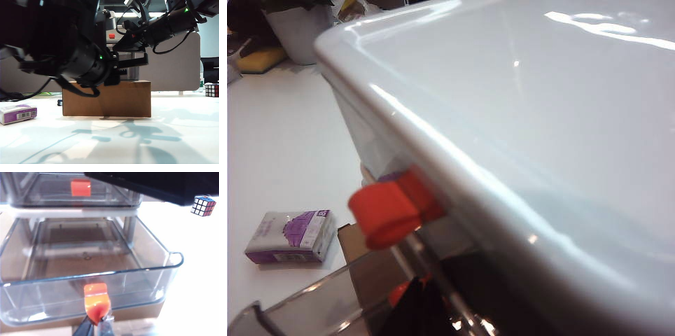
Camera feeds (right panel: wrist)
1. Which has the larger distance to the camera, pixel x=270, y=301 or pixel x=315, y=189?
It would be pixel x=315, y=189.
2. Which has the larger distance to the camera, pixel x=255, y=226 or pixel x=253, y=81?
It would be pixel x=253, y=81.
3. Which has the larger distance to the camera, pixel x=333, y=231 or pixel x=240, y=38?
It would be pixel x=240, y=38.
4. What's the distance to pixel x=281, y=238 from the camera position in cm? No need to be exact.
That's 32 cm.
